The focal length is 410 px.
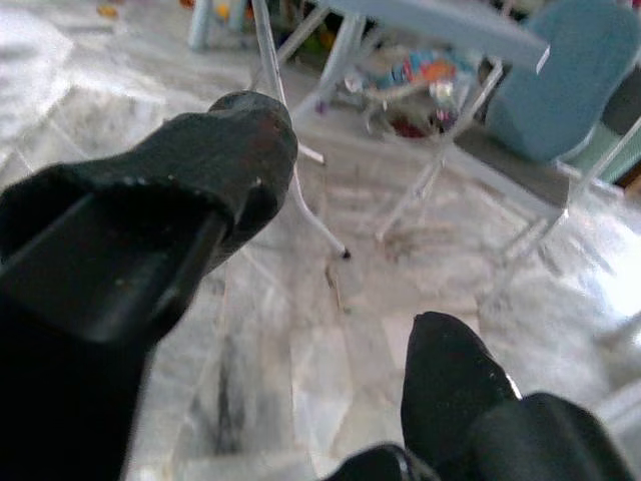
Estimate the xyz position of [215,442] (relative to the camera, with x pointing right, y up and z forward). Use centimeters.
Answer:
(-21.2, -41.7, 81.7)

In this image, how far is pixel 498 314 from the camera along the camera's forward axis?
1.144m

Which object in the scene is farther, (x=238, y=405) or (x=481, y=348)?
(x=238, y=405)

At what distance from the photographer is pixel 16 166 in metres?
1.122

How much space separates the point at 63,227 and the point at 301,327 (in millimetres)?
1017

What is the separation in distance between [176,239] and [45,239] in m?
0.021

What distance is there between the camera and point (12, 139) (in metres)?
1.189

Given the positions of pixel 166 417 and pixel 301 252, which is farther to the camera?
pixel 301 252

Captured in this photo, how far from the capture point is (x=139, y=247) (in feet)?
0.237

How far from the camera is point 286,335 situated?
3.386 ft

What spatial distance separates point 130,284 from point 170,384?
0.913 m

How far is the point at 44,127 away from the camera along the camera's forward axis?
49.58 inches

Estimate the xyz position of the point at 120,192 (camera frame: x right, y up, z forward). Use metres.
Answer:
(-0.037, 0.008, 0.075)

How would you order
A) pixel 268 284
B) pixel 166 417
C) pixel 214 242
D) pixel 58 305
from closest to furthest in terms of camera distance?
pixel 58 305
pixel 214 242
pixel 166 417
pixel 268 284

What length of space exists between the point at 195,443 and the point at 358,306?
526 mm

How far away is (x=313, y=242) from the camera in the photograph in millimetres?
1265

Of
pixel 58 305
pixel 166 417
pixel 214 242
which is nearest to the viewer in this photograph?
pixel 58 305

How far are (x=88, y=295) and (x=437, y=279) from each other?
3.893 feet

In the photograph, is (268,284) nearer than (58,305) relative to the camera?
No

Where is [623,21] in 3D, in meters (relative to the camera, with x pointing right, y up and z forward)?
(0.689, 0.488, 0.926)

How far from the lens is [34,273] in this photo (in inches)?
2.36

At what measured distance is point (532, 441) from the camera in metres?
0.103
